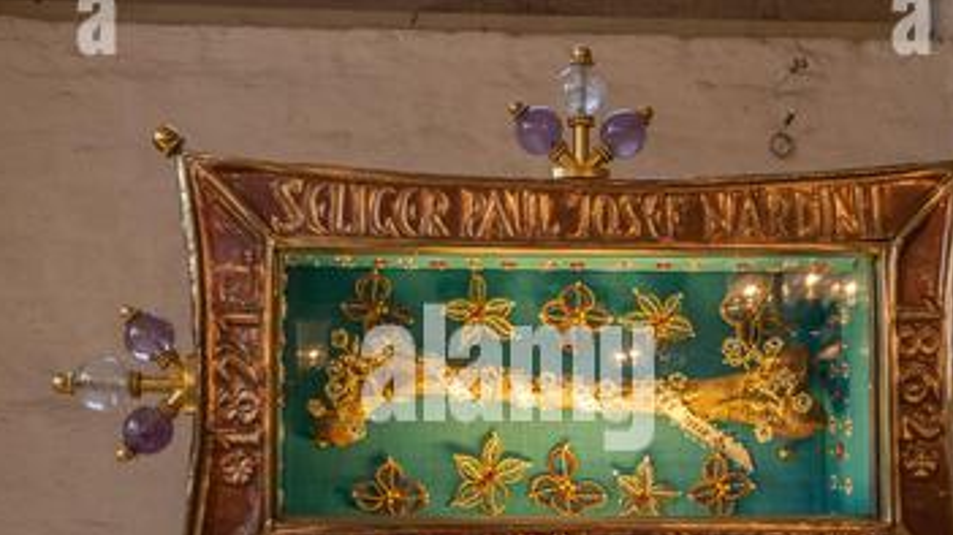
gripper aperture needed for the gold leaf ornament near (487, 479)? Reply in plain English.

5 cm or so.

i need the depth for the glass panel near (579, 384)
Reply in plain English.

It's 109 cm away.

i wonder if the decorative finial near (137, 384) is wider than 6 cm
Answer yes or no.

Yes.

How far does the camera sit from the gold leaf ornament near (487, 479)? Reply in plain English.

Around 108 cm.

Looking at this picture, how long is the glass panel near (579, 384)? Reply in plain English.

40 cm or so.

